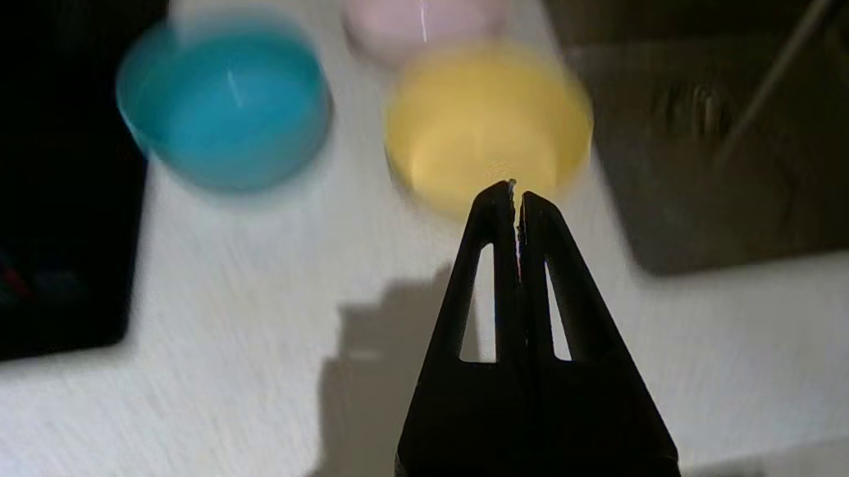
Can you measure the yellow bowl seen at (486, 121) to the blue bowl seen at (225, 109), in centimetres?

18.1 cm

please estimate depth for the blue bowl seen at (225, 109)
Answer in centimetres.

36.7 cm

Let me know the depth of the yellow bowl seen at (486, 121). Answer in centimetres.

37.2 cm

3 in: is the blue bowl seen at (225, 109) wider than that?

yes

